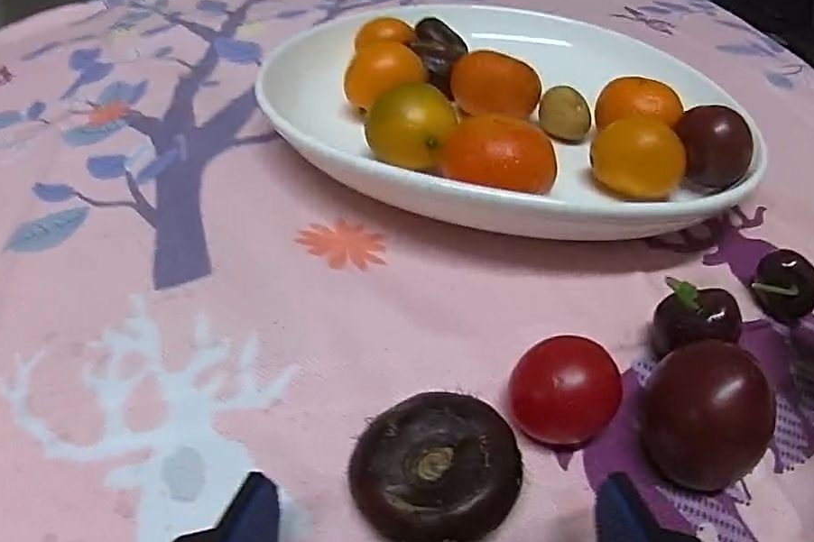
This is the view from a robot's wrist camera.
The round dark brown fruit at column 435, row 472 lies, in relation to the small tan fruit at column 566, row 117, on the left side of it in the image.
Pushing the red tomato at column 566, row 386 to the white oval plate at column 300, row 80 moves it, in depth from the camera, farther
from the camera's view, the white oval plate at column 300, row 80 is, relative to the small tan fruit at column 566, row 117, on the left.
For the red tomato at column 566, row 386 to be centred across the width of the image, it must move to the left.
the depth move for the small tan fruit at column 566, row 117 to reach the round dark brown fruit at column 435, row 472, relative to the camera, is closer
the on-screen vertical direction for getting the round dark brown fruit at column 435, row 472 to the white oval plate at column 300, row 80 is up
